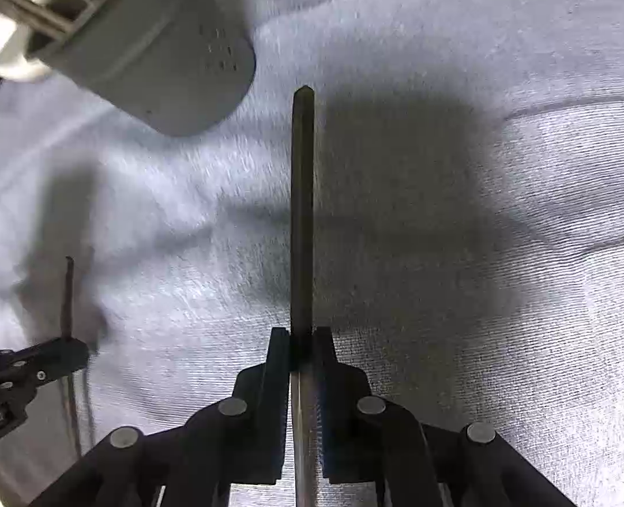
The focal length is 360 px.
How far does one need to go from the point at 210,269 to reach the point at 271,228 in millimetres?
36

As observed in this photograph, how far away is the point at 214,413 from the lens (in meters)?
0.076

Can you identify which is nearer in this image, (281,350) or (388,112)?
(281,350)

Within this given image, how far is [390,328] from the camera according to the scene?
136 mm

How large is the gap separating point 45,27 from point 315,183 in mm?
151

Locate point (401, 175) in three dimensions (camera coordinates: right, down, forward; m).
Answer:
(0.037, -0.033, 0.143)

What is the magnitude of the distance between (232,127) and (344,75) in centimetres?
6.2

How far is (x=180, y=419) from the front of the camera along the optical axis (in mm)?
159

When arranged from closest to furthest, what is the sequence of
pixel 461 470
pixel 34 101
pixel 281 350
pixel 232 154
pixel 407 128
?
pixel 461 470 → pixel 281 350 → pixel 407 128 → pixel 232 154 → pixel 34 101

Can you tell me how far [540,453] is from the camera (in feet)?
0.357

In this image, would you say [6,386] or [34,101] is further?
[34,101]

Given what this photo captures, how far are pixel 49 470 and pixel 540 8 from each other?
46.5 cm

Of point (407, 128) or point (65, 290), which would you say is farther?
point (65, 290)

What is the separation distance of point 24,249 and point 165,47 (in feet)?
0.739

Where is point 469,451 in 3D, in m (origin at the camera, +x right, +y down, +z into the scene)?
(0.035, 0.044, 0.064)

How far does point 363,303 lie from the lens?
14.1 centimetres

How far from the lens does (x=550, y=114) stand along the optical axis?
0.124 m

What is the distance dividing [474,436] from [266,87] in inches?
6.86

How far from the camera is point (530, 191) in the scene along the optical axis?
0.125 m

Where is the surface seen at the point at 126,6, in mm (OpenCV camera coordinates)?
(-65, -88, 90)

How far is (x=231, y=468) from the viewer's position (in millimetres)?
68

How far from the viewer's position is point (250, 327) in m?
0.153

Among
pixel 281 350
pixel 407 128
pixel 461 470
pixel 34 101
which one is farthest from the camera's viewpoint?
pixel 34 101
